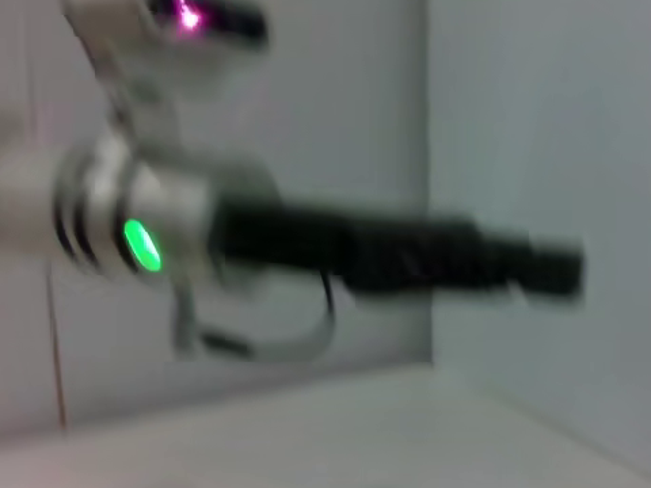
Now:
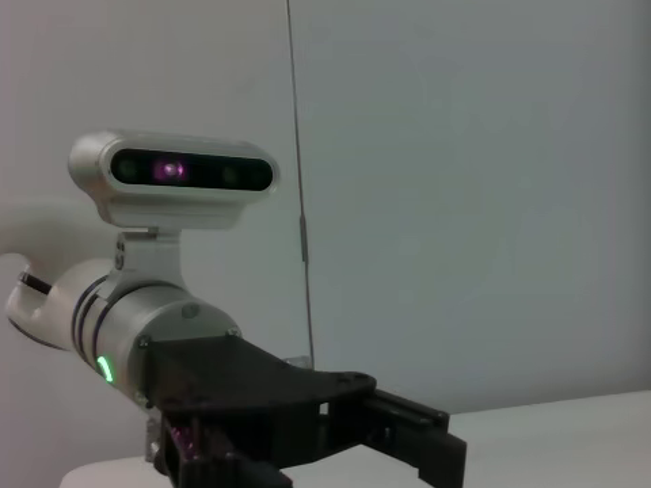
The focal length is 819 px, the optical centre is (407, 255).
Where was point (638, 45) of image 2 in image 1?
[403, 9]
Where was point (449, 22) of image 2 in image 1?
out of view
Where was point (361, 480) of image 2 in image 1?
[106, 465]
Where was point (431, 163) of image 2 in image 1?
[189, 123]
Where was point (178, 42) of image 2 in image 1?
out of view
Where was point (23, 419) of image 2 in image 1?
out of view
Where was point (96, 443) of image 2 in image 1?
out of view
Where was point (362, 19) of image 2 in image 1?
out of view
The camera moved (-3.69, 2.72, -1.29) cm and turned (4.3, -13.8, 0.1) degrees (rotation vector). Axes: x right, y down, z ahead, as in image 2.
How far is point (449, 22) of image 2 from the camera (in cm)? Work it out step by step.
Same point in image 1: out of view, so can't triangulate
Depth: about 77.7 cm
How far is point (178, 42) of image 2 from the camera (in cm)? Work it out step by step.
Same point in image 1: out of view, so can't triangulate
Depth: about 72.8 cm
